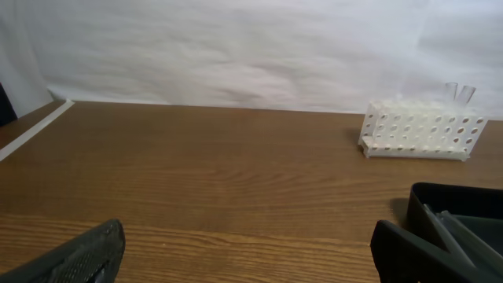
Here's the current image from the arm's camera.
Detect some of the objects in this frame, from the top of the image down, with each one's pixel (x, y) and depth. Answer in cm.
1. clear test tube: [450, 88]; 57.2 cm
2. clear test tube: [465, 96]; 57.3 cm
3. white test tube rack: [394, 129]; 43.1 cm

